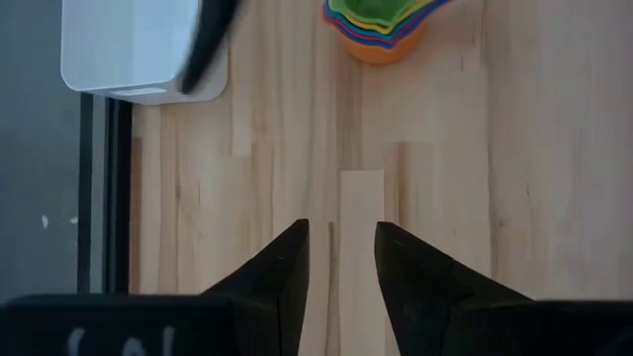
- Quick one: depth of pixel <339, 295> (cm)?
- Maybe 31.3 cm.
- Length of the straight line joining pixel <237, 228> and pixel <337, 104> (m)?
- 0.166 m or so.
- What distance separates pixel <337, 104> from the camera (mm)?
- Roughly 320 mm.
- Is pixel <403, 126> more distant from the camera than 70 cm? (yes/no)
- No
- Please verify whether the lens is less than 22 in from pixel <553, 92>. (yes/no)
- Yes
